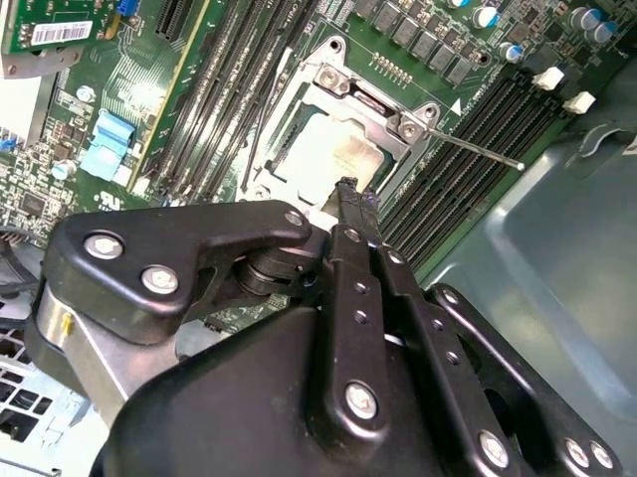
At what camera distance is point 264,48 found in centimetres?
17.9

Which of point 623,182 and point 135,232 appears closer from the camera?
point 135,232

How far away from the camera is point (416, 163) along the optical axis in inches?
8.14

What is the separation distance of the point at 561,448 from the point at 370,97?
15.6 cm

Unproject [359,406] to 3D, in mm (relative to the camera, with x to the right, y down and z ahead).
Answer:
(7, 26, 61)

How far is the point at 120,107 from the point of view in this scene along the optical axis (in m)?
0.196

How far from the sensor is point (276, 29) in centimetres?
17.5

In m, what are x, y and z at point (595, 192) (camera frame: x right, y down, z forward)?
(0.120, -0.019, 0.168)

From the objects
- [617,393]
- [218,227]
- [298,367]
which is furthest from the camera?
[617,393]

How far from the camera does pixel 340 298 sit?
8.6 centimetres

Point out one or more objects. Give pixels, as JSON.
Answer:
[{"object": "thin lever rod", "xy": [478, 149]}]

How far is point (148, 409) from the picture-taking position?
53 mm

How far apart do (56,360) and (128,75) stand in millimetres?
155

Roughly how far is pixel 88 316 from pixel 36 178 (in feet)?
0.630

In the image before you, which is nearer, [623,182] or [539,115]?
[623,182]

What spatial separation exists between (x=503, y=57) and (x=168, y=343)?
18.6cm

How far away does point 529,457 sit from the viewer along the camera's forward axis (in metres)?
0.082

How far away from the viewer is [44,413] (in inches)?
9.09
